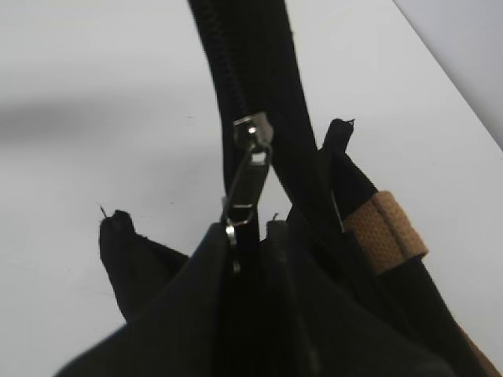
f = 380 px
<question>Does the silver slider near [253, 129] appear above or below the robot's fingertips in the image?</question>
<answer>Above</answer>
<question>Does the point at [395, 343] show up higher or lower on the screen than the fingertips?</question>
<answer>Lower</answer>
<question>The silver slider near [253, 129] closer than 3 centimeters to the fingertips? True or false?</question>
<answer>False</answer>
